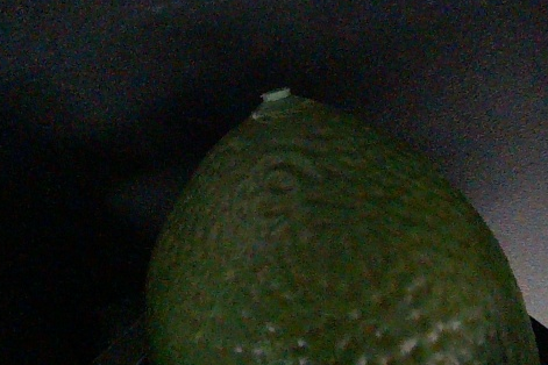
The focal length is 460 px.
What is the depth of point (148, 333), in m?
0.08
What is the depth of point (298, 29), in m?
0.10
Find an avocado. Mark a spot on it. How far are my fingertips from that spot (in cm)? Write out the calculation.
Where the fingertips would meet: pixel (334, 308), depth ≈ 10.0 cm
Avocado: pixel (344, 303), depth ≈ 6.0 cm
Forward = object depth − fingertip depth = 6.0 − 10.0 = -4.0 cm
Right of the fingertips ≈ -0.2 cm
Down from the fingertips ≈ -1.0 cm
Straight-line distance = √(forward² + right² + down²) = √((-4.0)² + (-0.2)² + (-1.0)²) = 4.1 cm
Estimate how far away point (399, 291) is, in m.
0.06
